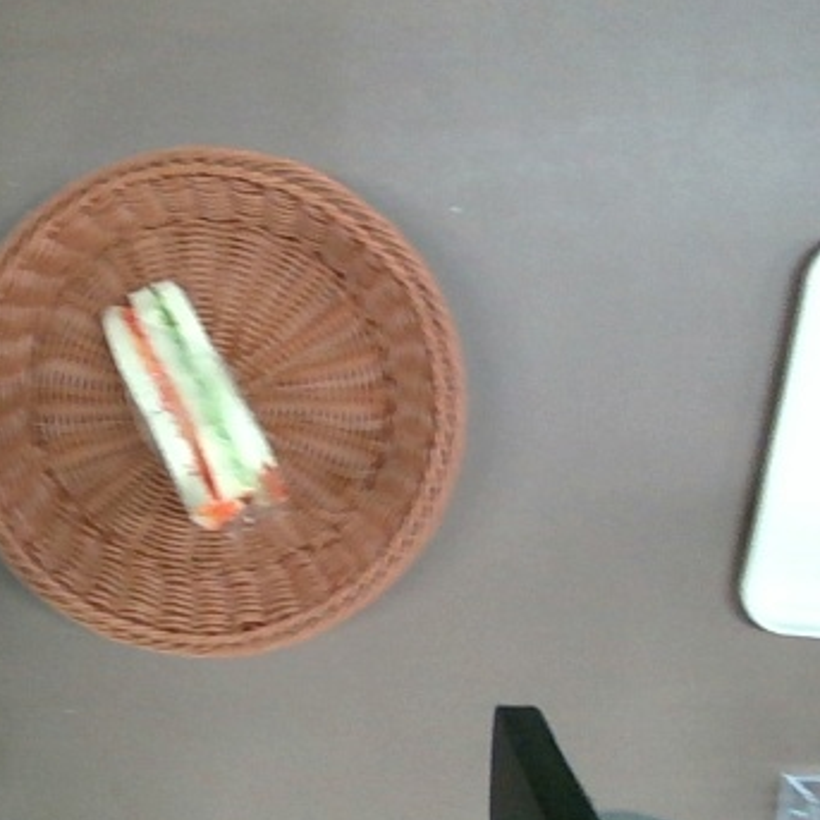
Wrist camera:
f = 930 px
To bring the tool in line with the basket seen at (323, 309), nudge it right.
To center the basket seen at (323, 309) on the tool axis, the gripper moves 3 centimeters to the right and 5 centimeters up.
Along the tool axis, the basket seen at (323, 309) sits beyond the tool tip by 42 centimeters.
